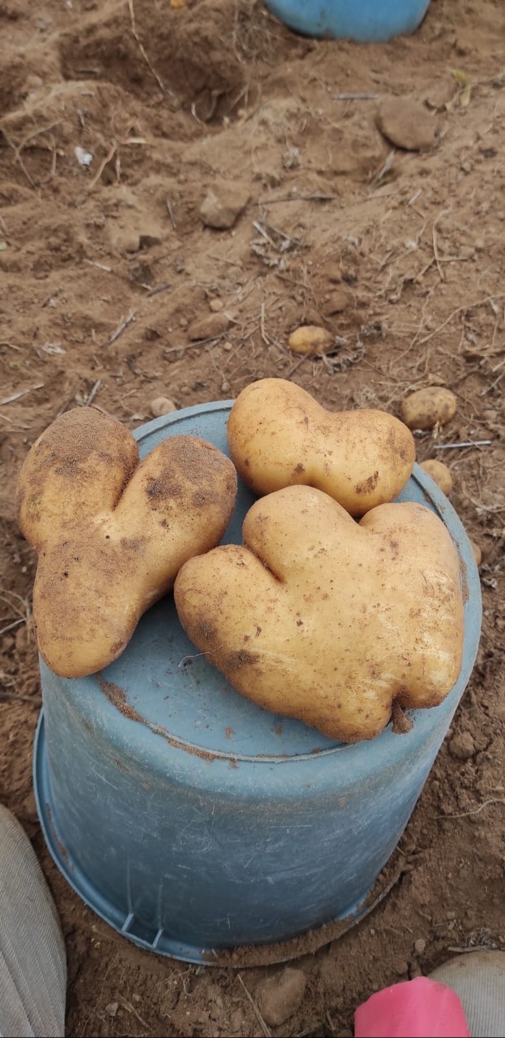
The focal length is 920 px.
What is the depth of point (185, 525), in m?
0.50
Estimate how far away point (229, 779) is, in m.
0.48
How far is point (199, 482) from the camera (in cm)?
50.7
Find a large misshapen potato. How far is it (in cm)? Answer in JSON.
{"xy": [330, 612], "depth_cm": 46.9}
